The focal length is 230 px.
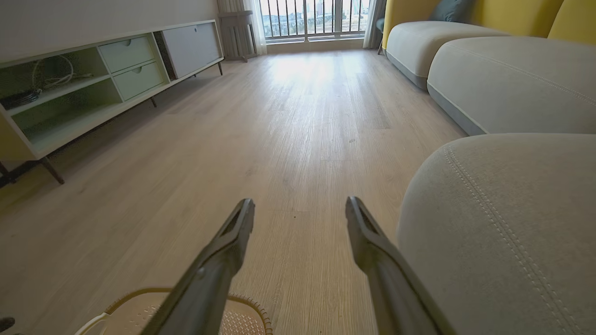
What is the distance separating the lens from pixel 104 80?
1.228 m

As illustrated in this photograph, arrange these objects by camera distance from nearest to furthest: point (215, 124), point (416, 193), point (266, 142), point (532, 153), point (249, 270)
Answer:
point (532, 153) → point (416, 193) → point (249, 270) → point (266, 142) → point (215, 124)

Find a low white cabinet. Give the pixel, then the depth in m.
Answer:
[93,79], 1.143 m

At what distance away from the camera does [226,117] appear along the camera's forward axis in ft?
4.894

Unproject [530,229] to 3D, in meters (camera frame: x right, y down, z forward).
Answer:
(0.225, 0.060, 0.214)

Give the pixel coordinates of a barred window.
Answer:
(312,16)

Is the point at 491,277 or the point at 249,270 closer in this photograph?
the point at 491,277

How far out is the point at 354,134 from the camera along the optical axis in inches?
45.03

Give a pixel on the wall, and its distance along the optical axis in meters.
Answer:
(93, 18), 1.457 meters

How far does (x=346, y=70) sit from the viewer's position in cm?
223.3

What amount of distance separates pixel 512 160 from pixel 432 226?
13.3 centimetres

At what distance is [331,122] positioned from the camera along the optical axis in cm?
128.2

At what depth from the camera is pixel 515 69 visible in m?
0.725

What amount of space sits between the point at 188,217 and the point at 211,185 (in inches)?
6.64

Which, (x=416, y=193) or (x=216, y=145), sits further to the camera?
(x=216, y=145)

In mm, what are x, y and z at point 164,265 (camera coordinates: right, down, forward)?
(-365, 271, 625)

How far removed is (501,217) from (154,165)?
121.6 cm

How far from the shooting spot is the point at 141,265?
629mm

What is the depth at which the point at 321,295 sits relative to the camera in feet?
1.713

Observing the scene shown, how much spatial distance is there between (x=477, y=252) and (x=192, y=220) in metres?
0.748
